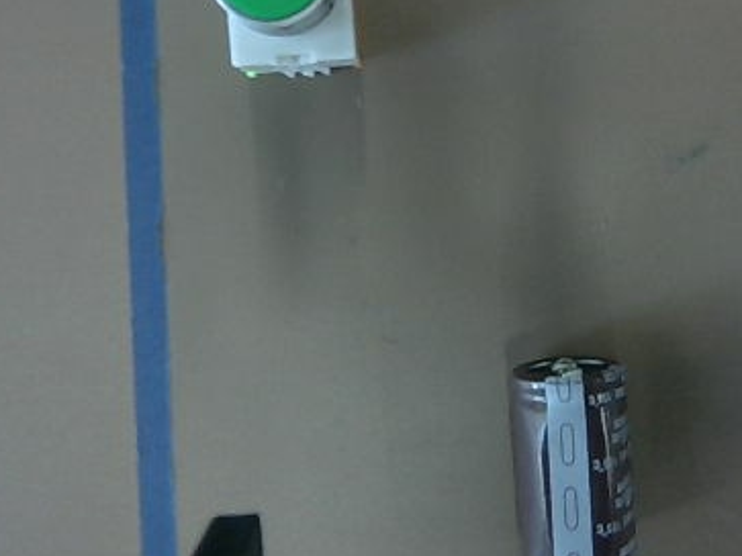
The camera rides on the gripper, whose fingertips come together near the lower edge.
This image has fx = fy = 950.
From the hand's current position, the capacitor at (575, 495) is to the right.
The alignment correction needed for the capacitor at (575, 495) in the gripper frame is 15 millimetres right and 31 millimetres down.
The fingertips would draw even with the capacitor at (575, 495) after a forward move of 85 millimetres.
